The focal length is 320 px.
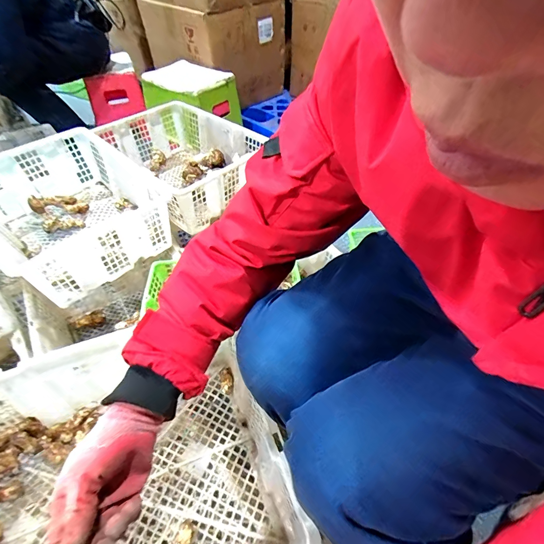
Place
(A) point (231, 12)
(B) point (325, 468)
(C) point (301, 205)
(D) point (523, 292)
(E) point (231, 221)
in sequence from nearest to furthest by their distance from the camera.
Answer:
(D) point (523, 292), (B) point (325, 468), (C) point (301, 205), (E) point (231, 221), (A) point (231, 12)

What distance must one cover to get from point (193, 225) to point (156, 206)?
0.475 ft

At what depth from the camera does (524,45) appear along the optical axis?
5.9cm

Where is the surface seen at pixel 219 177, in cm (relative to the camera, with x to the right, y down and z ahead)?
(-13.2, -23.6, 79.1)

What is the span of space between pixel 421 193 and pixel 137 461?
14.48 inches

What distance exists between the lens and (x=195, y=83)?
1.357 metres

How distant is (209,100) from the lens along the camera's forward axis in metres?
1.130

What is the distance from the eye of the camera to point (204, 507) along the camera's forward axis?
0.465 m

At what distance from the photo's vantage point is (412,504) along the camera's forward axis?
231mm

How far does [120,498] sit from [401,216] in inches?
14.46

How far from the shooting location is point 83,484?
0.277 metres

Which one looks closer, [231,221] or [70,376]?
[231,221]

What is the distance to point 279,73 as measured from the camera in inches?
57.69

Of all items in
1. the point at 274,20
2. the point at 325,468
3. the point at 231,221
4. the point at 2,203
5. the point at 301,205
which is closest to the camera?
the point at 325,468

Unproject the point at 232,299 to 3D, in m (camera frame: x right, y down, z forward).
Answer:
(-0.047, 0.033, 0.379)

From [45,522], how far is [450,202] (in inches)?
25.05

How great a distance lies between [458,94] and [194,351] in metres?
0.342

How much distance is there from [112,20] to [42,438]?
1.628m

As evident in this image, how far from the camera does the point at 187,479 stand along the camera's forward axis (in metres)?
0.481

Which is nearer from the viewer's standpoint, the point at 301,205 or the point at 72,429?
the point at 301,205

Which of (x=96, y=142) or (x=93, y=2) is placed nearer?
(x=96, y=142)

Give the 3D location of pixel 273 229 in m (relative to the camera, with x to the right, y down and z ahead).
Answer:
(0.001, -0.046, 0.344)

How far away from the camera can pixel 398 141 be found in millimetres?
197
